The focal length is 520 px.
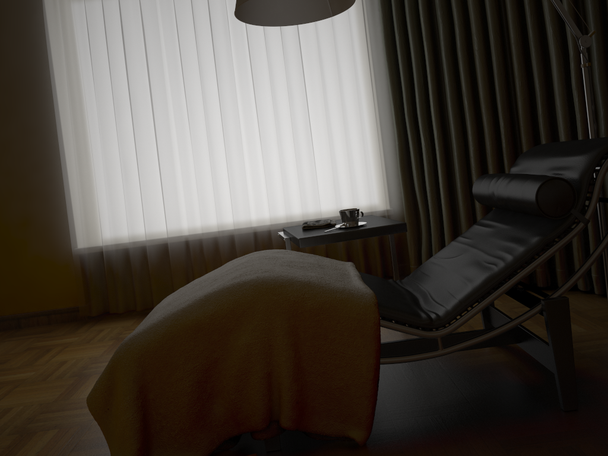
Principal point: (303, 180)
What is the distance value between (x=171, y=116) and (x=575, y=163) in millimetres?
2460

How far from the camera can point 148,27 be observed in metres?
3.33

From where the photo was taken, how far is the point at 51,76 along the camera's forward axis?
132 inches

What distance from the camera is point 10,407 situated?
213cm

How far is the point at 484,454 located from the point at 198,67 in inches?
107

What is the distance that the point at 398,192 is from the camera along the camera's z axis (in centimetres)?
342

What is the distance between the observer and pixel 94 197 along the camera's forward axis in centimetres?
339

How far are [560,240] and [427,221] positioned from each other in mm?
1643

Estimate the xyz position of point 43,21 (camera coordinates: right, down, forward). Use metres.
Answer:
(-1.69, -1.03, 3.41)

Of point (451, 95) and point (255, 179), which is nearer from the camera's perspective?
point (451, 95)

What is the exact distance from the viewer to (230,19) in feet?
11.0

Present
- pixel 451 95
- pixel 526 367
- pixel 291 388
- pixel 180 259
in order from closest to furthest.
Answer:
pixel 291 388, pixel 526 367, pixel 451 95, pixel 180 259

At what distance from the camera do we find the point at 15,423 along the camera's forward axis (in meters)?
1.97

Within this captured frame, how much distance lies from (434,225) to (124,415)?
2125mm

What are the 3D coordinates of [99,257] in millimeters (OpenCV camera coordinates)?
(-1324, 500, 3395)

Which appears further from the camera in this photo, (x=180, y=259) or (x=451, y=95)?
(x=180, y=259)

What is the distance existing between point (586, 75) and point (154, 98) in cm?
242

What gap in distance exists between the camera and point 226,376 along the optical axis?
1.54m

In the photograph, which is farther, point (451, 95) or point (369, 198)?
point (369, 198)

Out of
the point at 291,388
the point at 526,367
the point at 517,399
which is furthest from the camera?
the point at 526,367

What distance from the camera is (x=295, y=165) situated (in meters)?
3.40

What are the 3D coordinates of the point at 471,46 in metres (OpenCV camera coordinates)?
(0.95, -0.76, 2.97)

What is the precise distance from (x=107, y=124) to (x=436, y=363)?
2.45m
